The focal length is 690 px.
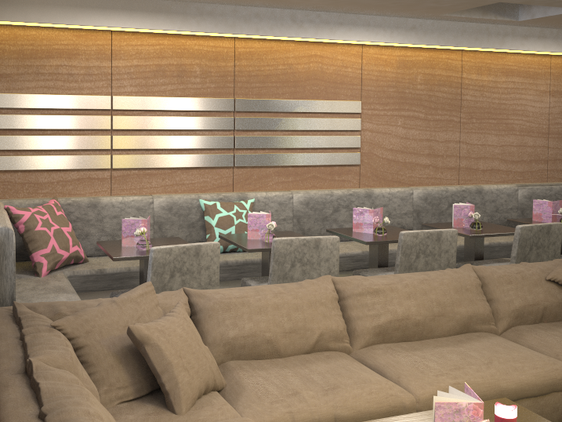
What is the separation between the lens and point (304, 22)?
196 inches

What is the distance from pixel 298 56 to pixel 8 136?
7.16 ft

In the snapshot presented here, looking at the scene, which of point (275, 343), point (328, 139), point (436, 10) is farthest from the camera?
point (328, 139)

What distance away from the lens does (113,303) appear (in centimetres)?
259

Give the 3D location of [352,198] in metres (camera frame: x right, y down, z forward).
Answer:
(0.54, -0.10, 5.34)

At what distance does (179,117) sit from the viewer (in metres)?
4.86

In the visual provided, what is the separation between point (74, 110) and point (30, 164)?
1.50 feet

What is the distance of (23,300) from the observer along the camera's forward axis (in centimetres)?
349

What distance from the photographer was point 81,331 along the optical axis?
8.04 feet

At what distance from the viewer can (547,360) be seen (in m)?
3.04

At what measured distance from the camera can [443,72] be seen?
5.76 m

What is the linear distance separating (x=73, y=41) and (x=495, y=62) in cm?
355

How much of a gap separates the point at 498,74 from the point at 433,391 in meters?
4.00

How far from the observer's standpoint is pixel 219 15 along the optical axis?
4700 mm

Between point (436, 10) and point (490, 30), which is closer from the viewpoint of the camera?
point (436, 10)

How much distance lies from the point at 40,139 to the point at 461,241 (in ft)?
10.5

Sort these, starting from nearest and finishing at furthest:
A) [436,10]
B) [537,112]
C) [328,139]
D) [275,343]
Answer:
[275,343] < [436,10] < [328,139] < [537,112]

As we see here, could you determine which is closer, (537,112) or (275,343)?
(275,343)

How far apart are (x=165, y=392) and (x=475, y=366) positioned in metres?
1.29

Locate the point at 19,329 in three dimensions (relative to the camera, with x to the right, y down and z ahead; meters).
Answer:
(-0.94, 0.43, 2.49)

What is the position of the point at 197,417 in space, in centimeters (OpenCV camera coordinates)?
(-28, 69, 238)

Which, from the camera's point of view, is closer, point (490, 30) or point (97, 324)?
point (97, 324)

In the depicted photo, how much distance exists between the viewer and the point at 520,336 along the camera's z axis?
338 cm
